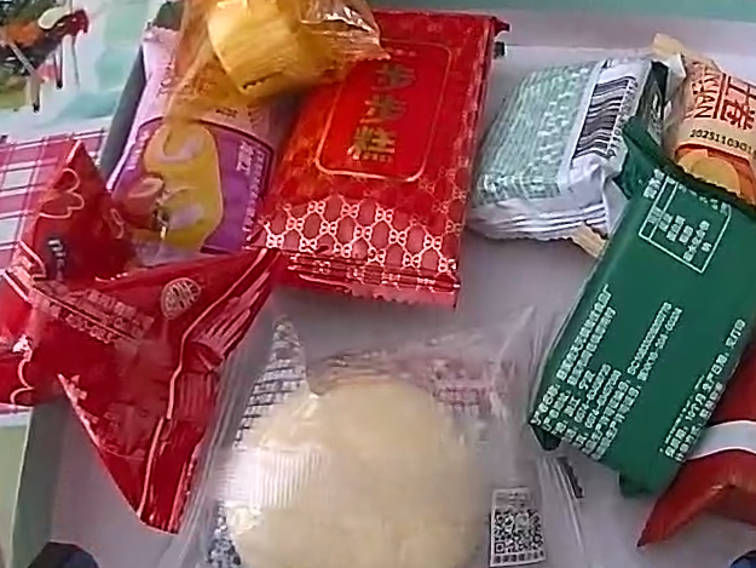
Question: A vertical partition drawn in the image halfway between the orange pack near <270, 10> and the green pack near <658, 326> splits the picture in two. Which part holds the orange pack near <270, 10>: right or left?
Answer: left

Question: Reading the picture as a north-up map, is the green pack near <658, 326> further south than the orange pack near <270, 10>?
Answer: yes

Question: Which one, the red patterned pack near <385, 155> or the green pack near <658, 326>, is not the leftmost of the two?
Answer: the green pack

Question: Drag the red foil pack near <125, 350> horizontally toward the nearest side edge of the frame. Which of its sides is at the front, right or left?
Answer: left

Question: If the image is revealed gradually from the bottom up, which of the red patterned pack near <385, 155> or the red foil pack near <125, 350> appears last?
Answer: the red patterned pack

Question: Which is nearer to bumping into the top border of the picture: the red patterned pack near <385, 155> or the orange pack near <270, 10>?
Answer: the orange pack

